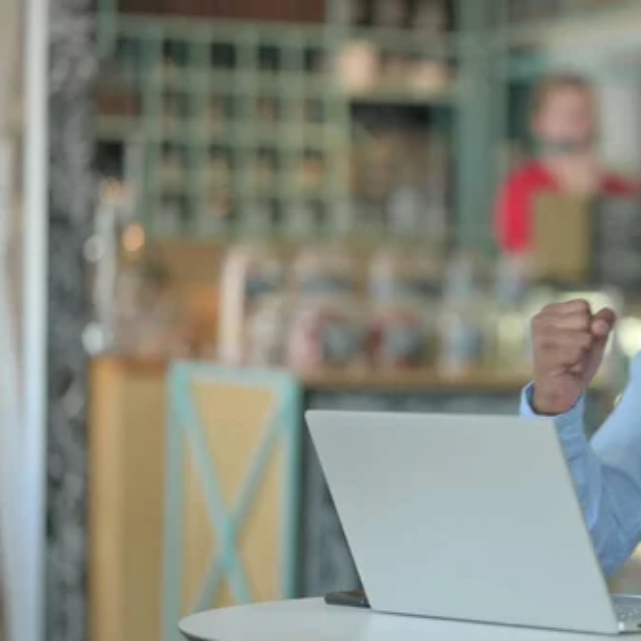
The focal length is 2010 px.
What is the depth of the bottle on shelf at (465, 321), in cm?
486.3
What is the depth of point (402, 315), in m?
4.816
